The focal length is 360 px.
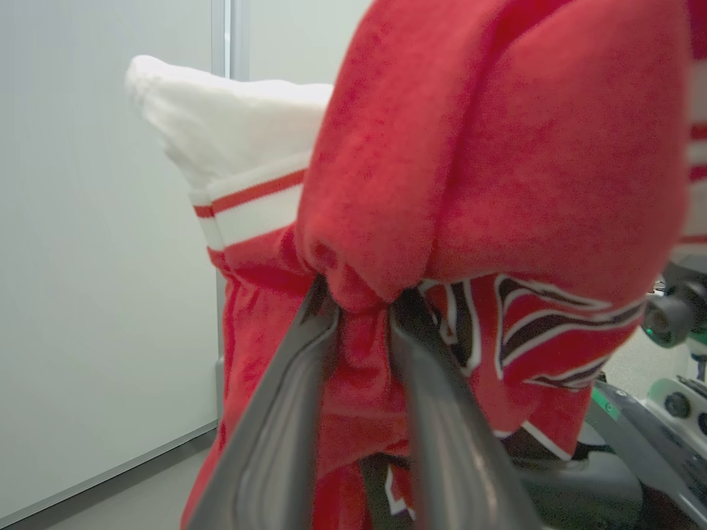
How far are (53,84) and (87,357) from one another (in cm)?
45.0

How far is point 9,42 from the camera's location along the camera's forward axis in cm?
45.9

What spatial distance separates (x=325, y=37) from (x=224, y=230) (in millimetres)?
961

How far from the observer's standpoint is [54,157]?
530mm

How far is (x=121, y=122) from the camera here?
588 mm

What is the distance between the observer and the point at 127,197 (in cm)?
62.1

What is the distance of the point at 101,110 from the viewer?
564 mm

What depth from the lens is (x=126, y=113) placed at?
1.929 ft

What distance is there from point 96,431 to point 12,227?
0.40 m

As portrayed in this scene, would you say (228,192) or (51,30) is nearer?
(228,192)

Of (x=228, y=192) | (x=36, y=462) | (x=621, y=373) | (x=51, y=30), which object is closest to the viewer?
(x=228, y=192)

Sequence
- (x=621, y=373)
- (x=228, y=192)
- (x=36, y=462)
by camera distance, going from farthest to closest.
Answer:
(x=621, y=373)
(x=36, y=462)
(x=228, y=192)

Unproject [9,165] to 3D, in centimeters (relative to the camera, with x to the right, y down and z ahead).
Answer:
(-49.7, -14.4, 49.1)

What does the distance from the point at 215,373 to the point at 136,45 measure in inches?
26.15

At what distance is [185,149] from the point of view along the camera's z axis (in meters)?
0.09

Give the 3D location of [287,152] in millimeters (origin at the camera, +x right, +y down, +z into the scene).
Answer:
(-15, -26, 83)

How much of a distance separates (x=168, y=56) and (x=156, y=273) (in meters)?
0.40

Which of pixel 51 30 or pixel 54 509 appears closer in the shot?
pixel 51 30

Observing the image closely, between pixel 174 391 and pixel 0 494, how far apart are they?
1.003 ft

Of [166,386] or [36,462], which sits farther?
[166,386]

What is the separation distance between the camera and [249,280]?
0.328ft

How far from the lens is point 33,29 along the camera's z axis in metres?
0.47

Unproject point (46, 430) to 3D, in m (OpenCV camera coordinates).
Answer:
(-0.523, 0.284, 0.593)
